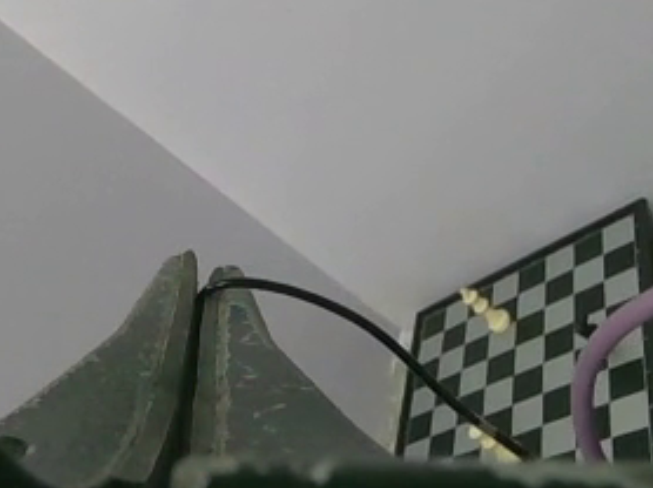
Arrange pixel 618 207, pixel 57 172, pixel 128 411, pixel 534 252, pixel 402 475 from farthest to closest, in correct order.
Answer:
1. pixel 534 252
2. pixel 618 207
3. pixel 57 172
4. pixel 128 411
5. pixel 402 475

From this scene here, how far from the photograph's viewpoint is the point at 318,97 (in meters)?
0.946

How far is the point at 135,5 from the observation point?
2.963 ft

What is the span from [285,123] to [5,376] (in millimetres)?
389

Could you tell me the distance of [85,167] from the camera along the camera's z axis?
94.5cm

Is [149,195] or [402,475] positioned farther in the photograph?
[149,195]

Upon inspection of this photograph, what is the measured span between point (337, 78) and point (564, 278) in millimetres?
312

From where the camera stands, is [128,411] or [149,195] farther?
[149,195]

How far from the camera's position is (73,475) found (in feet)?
0.226

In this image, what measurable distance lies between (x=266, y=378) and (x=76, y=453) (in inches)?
1.06

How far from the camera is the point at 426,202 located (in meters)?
1.026

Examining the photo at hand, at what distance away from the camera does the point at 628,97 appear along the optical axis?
0.881 metres

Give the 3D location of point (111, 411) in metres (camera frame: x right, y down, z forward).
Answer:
(-0.020, 0.016, 0.086)

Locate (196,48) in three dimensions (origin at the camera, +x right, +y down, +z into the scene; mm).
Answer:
(-135, -202, 928)

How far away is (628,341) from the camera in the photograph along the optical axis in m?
0.860

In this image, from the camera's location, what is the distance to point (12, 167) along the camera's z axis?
0.880 meters

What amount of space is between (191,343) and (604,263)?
88.6 cm

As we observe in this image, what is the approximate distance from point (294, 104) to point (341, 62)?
0.078 m

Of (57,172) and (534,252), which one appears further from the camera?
(534,252)

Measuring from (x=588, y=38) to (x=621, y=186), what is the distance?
0.184 meters

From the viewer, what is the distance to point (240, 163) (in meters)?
1.032

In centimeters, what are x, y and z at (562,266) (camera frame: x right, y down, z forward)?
(24.5, 2.1, 99.2)

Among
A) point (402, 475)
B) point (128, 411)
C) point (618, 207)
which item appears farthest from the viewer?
point (618, 207)
